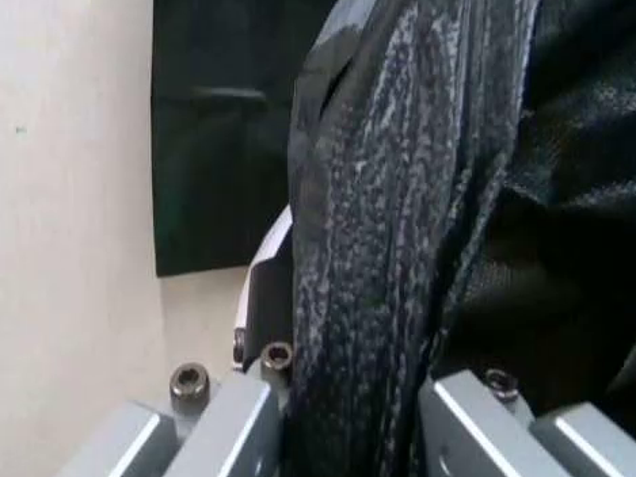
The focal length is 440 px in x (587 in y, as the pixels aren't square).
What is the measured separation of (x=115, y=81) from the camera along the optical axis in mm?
352

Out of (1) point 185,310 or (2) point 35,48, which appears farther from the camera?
(1) point 185,310

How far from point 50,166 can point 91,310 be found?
0.362 ft

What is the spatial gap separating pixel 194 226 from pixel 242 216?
43 mm

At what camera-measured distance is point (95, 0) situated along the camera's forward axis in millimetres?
331

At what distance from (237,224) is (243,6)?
0.451 ft

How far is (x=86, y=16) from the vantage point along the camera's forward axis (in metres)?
0.33

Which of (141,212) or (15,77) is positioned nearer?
(15,77)

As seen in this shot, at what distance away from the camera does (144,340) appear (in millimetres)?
429

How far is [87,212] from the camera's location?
0.37 metres

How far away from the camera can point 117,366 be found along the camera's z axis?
0.43 m

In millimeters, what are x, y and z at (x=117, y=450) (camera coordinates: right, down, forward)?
(-33, 26, 69)

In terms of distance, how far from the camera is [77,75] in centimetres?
34.1

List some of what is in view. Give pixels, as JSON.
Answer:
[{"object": "film", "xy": [385, 263]}]

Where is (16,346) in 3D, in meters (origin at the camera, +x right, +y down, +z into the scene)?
(-0.286, 0.077, 0.388)

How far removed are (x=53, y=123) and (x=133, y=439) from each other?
347 mm

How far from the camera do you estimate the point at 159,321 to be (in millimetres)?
428
